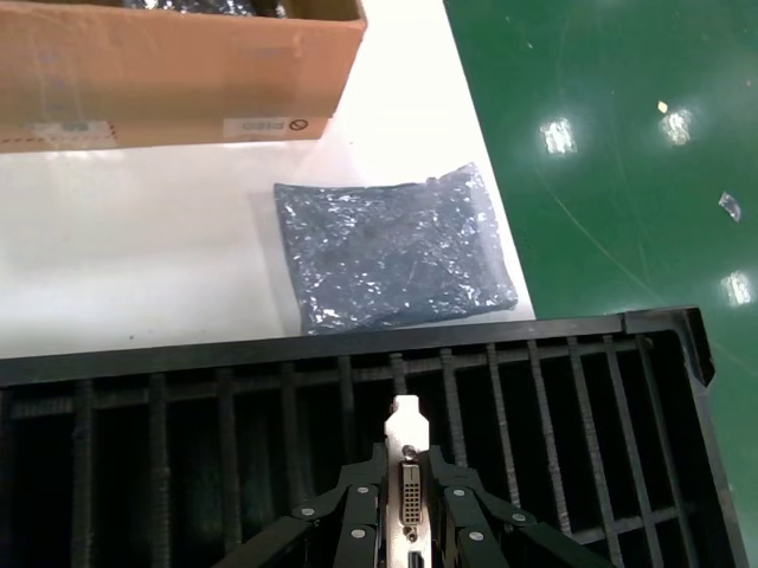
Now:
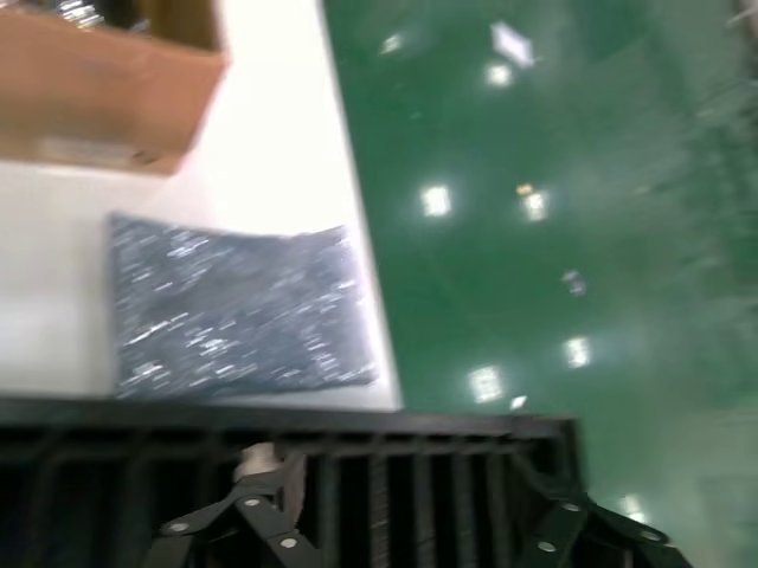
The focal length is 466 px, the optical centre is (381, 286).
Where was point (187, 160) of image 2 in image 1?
[333, 121]
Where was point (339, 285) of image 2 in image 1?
[473, 220]
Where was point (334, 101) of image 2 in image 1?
[453, 44]
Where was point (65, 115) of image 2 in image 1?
[239, 99]
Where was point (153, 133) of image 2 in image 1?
[305, 103]
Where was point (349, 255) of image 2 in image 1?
[479, 190]
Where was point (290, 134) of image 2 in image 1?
[415, 85]
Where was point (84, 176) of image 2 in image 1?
[252, 151]
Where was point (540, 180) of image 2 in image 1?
[684, 93]
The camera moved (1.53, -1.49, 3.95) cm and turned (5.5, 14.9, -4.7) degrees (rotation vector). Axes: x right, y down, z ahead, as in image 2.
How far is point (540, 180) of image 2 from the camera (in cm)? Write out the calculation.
Same point in image 1: (684, 93)
Lens distortion: small
Corrected for the turn = (684, 93) rotated by (-5.5, -14.9, 4.7) degrees = (538, 180)
Disparity in x = 538 - 540 = -2 px, too small to triangulate
Estimated depth ≈ 221.4 cm
